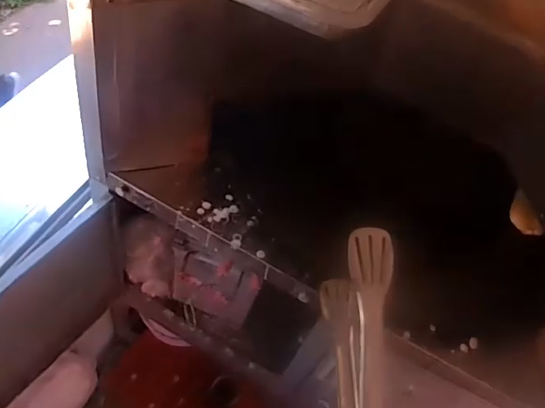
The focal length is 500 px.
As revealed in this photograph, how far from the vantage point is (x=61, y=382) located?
97.4 centimetres

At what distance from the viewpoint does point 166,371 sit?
1298 mm

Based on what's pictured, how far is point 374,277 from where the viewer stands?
0.46 m

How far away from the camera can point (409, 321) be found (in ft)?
2.38

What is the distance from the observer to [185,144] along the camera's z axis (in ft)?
2.52

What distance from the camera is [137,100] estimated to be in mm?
655
